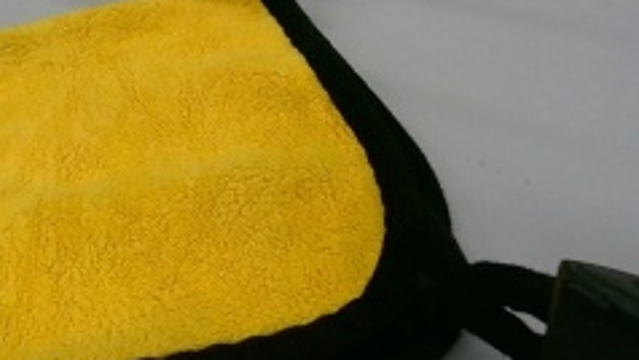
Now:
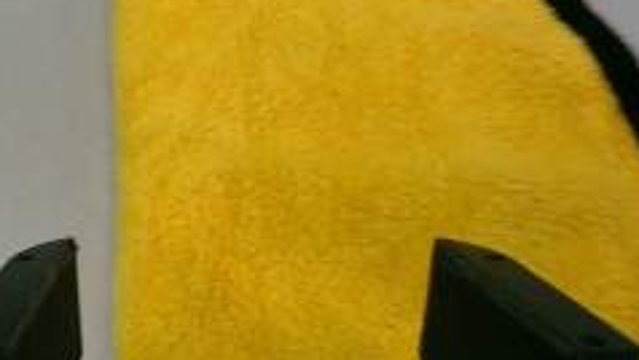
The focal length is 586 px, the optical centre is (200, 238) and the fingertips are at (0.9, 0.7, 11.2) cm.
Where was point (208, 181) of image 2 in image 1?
[16, 218]
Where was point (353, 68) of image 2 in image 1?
[140, 114]
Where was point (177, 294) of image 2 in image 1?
out of view
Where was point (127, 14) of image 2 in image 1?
out of view
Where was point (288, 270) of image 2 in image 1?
[77, 271]
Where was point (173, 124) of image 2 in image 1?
out of view
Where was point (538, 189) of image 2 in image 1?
[267, 171]
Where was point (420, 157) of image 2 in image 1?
[183, 167]
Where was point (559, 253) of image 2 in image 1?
[286, 216]
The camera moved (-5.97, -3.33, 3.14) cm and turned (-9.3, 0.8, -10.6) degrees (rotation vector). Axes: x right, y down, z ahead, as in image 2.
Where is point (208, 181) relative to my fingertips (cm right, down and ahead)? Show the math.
Match in image 1: (16, 218)
Lens distortion: small
Without the rotation = (16, 218) rotated by (9.3, -0.8, 10.6) degrees = (18, 86)
Disparity in x = 18 − 208 = -190 px
Pixels from centre = 18 − 200 = -182 px
Depth = (focal length × move right − pixels from centre × move ahead) ÷ disparity = (586 × (-5.97) − (-182) × 3.14) ÷ (-190) = (-3498.42 − (-571.48)) ÷ (-190) = -2926.94 ÷ (-190) = 15.4 cm
Right of the camera = (x − centre x) × depth ÷ focal length = (208 − 200) × 15.4 ÷ 586 = 0.2 cm
Down from the camera = (y − centre y) × depth ÷ focal length = (181 − 238) × 15.4 ÷ 586 = -1.5 cm
Offset = (right, down, depth) − fingertips = (0.2, -1.5, 15.4) − (0.9, 0.7, 11.2) = (-0.7, -2.2, 4.2) cm
Would the fingertips close on that exact spot? no
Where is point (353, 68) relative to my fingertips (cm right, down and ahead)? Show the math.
Match in image 1: (140, 114)
Lens distortion: small
Without the rotation = (140, 114) rotated by (9.3, -0.8, 10.6) degrees = (163, 0)
Disparity in x = 163 − 353 = -190 px
Pixels from centre = 163 − 200 = -37 px
Depth = (focal length × move right − pixels from centre × move ahead) ÷ disparity = (586 × (-5.97) − (-37) × 3.14) ÷ (-190) = (-3498.42 − (-116.18)) ÷ (-190) = -3382.24 ÷ (-190) = 17.8 cm
Right of the camera = (x − centre x) × depth ÷ focal length = (353 − 200) × 17.8 ÷ 586 = 4.6 cm
Down from the camera = (y − centre y) × depth ÷ focal length = (68 − 238) × 17.8 ÷ 586 = -5.2 cm
Offset = (right, down, depth) − fingertips = (4.6, -5.2, 17.8) − (0.9, 0.7, 11.2) = (3.7, -5.9, 6.6) cm
Would the fingertips close on that exact spot? no
